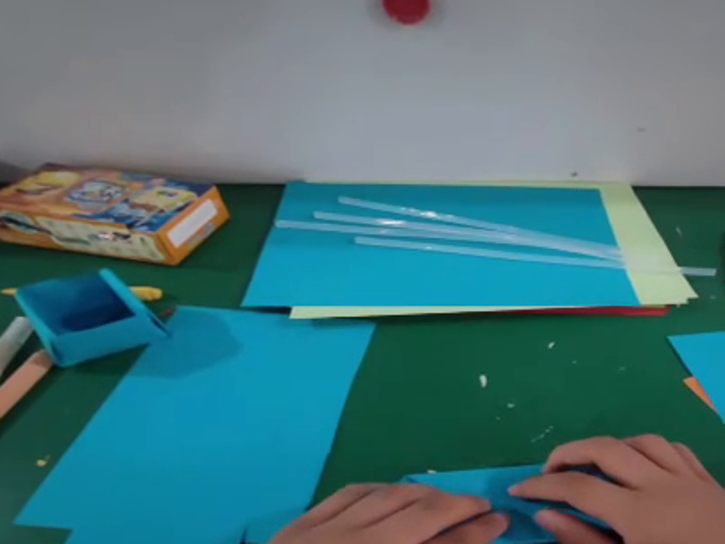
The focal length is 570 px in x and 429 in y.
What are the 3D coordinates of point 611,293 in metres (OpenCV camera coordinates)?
(0.191, 0.018, 0.418)

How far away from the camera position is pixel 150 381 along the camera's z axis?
406mm

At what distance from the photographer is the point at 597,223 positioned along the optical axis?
1.651ft

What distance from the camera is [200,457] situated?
345 millimetres

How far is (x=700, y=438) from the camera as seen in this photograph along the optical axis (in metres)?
0.307

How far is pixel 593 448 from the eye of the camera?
27.0 centimetres

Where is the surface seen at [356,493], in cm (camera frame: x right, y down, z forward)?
(-0.4, 13.8, 25.9)

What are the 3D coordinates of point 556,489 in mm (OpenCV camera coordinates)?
(96, 145, 257)

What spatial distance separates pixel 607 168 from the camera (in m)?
0.545

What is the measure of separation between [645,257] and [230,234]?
350mm

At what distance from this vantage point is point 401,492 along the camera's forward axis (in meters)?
0.259

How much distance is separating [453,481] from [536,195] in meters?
0.375

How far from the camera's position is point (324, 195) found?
1.864ft

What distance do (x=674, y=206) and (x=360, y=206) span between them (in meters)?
0.297

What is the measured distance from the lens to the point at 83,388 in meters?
0.407
